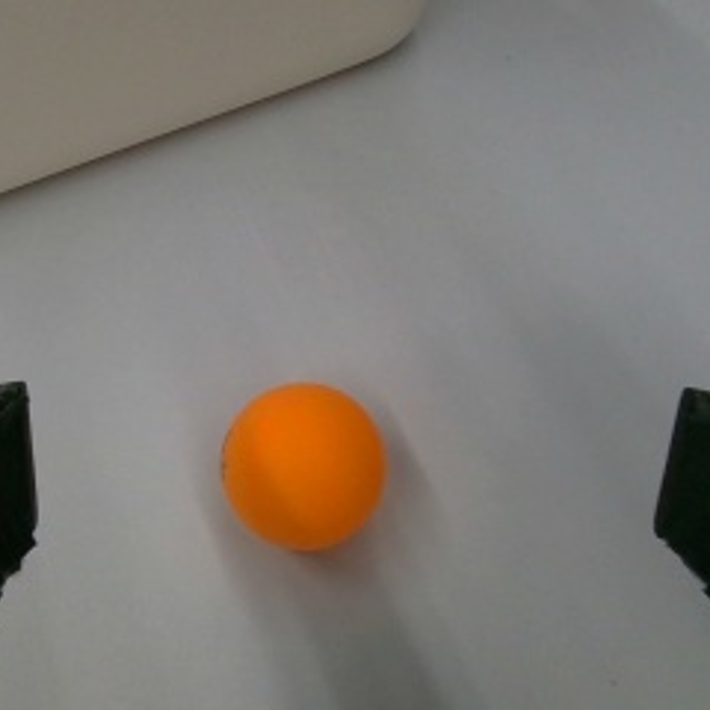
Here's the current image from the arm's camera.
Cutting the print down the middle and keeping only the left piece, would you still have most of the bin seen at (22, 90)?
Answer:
Yes.
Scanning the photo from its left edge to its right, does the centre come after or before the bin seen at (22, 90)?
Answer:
After.
